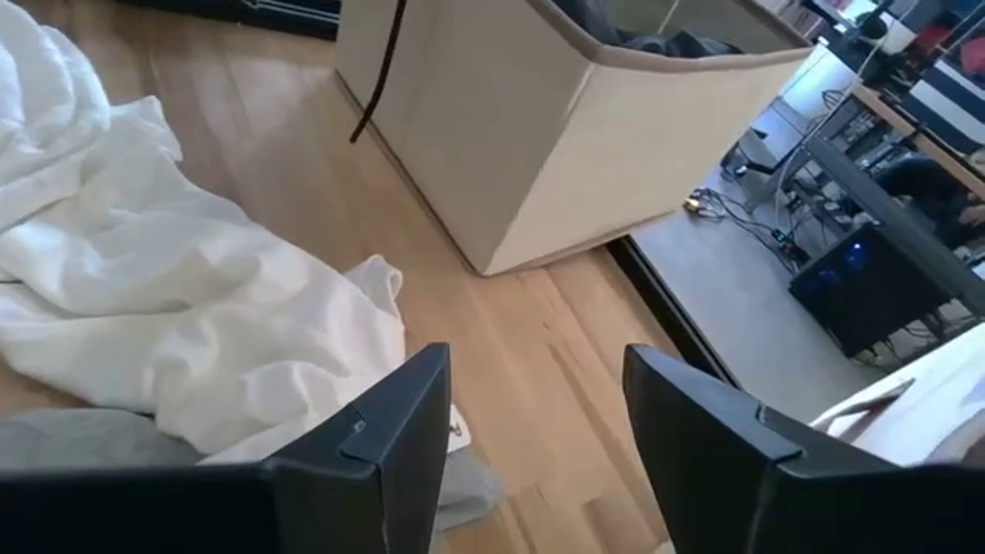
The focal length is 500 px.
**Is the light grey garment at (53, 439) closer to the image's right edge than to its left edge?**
no

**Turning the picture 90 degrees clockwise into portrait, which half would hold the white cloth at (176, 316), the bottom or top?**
top

